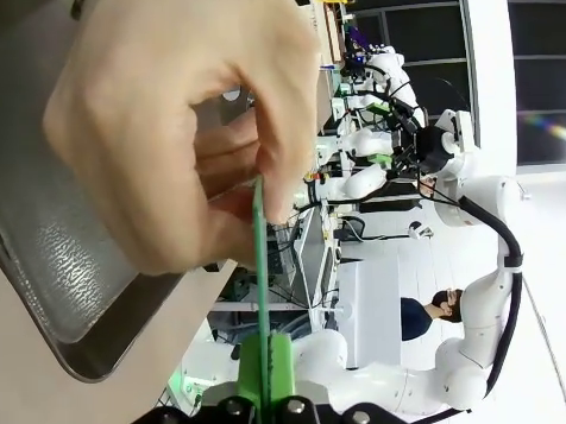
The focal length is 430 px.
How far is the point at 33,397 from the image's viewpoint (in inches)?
16.22

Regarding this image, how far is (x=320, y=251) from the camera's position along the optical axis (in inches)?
97.93

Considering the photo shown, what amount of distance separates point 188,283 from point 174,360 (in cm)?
15.5

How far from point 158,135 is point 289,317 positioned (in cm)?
214.8

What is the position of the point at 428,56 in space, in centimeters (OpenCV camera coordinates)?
(197.2, -210.6, 533.0)

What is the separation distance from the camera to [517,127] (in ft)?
17.255

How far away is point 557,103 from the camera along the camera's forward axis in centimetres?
494.2

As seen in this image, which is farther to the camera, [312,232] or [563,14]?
[563,14]

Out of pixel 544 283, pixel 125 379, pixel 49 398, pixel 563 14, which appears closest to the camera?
pixel 49 398

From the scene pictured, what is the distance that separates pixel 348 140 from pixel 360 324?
44.47 inches

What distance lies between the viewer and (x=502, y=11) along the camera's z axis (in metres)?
4.688

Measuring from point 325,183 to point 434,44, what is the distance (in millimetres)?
4305

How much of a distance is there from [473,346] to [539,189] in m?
5.274

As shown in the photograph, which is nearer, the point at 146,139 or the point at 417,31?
the point at 146,139

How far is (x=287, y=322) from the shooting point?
2.197 meters

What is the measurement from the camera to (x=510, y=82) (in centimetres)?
504.3

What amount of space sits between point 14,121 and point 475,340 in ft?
2.907

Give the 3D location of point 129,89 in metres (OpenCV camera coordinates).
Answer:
(-0.050, -0.041, 0.131)

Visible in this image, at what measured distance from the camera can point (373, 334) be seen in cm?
222.8

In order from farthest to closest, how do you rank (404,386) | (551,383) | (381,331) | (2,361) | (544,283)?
1. (544,283)
2. (551,383)
3. (381,331)
4. (404,386)
5. (2,361)

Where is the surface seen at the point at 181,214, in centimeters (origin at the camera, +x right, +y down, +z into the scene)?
(-3.6, 0.1, 15.0)

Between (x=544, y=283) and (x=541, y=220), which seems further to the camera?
(x=541, y=220)

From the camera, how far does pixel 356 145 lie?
8.711 feet
